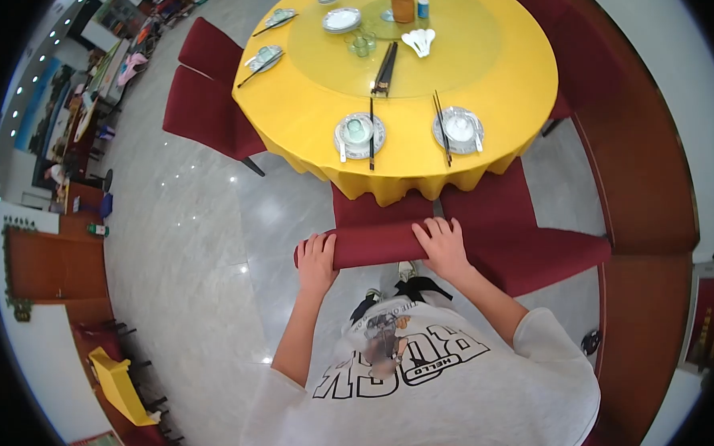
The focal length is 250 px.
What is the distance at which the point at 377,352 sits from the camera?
1.030ft

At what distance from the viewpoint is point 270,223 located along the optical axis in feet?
5.578

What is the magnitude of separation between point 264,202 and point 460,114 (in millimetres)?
1460

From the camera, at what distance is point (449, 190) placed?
0.971 meters

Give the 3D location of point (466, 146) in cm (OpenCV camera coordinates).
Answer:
(34.8, -24.2, 70.2)

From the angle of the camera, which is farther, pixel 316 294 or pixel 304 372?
pixel 316 294

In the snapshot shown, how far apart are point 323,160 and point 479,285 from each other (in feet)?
2.027

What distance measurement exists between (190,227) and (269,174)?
96.2cm

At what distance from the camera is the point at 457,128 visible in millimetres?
700

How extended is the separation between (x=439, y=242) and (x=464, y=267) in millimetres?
75

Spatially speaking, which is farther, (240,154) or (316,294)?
(240,154)

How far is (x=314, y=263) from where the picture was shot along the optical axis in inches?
21.42

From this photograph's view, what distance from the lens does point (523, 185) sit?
3.038ft

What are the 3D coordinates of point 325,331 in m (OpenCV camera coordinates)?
(-0.195, 0.653, 1.372)

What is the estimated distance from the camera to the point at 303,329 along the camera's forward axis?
44.6 cm

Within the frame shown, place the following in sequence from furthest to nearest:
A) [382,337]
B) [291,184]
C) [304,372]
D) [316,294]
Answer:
[291,184]
[316,294]
[304,372]
[382,337]

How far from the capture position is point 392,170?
75.7cm

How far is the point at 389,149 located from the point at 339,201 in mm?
403

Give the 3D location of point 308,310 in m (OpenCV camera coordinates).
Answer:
(-0.099, 0.178, 0.475)

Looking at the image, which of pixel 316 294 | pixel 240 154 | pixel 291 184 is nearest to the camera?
pixel 316 294

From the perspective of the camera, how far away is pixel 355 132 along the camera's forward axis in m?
0.749

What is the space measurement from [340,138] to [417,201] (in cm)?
43.8

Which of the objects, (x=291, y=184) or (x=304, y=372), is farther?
(x=291, y=184)
